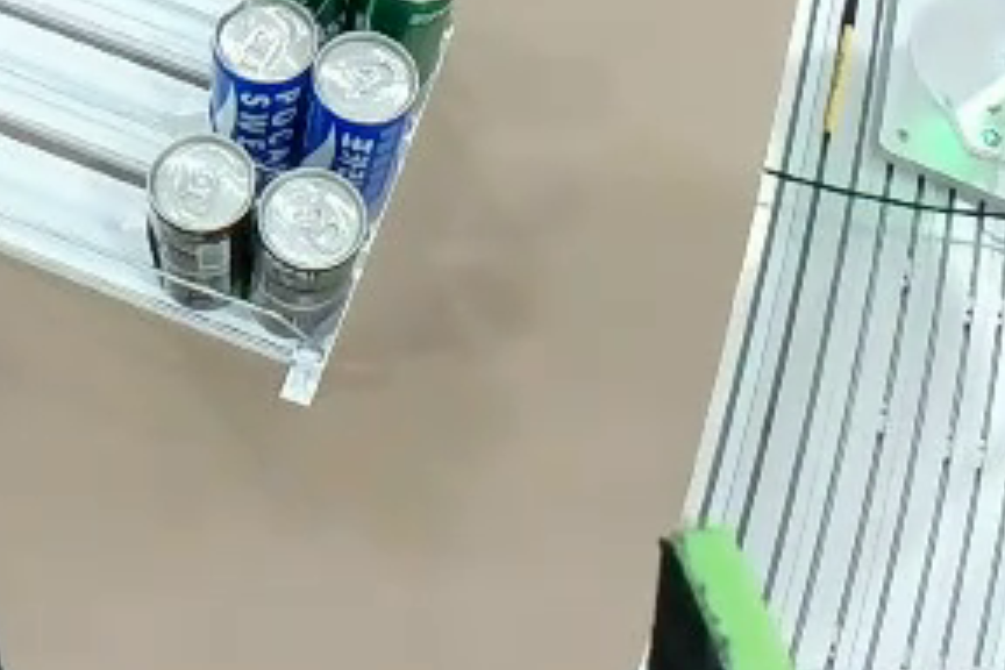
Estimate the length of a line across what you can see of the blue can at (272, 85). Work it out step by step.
True size ≈ 4.6 cm
Opposite edges: (215, 82), (309, 87)
Apparent size = √((309 − 215)² + (87 − 82)²) = 94 px
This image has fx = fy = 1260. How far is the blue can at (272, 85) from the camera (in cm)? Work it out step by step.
Distance from the camera = focal length × true size ÷ apparent size = 1260 × 4.6 ÷ 94 = 61.7 cm
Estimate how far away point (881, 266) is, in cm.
90.1
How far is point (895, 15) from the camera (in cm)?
99.3
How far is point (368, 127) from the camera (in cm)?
59.8
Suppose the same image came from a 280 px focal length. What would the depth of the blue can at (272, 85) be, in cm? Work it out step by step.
Distance from the camera = focal length × true size ÷ apparent size = 280 × 4.6 ÷ 94 = 13.7 cm
